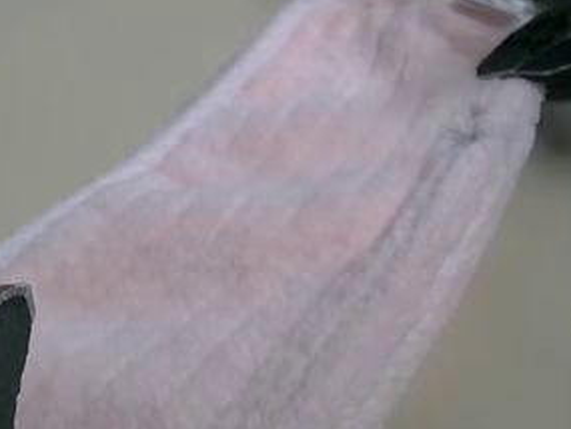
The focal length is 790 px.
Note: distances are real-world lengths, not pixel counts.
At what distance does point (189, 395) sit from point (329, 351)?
37 mm

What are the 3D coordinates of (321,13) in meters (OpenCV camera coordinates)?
(0.015, -0.085, 0.339)

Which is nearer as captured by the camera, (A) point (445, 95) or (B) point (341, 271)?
(B) point (341, 271)

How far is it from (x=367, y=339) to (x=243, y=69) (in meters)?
0.144

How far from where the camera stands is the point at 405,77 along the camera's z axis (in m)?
0.306

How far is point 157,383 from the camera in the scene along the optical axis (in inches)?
7.13

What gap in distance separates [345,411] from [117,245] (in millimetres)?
81

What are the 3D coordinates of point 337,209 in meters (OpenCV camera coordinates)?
(0.015, -0.001, 0.236)

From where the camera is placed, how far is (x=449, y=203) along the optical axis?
0.239m

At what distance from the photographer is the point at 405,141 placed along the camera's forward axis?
10.62 inches

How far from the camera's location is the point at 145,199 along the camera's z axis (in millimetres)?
241

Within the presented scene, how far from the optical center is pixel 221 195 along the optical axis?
24.0cm

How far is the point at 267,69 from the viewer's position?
1.009 feet

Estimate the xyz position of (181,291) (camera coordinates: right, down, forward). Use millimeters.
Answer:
(-27, 20, 206)

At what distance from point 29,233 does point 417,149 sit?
0.127 metres

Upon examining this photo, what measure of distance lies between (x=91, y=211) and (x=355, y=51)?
0.138 meters

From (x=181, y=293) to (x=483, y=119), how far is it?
130 mm

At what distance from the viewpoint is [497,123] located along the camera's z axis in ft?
0.901

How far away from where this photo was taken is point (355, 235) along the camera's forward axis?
0.227 meters
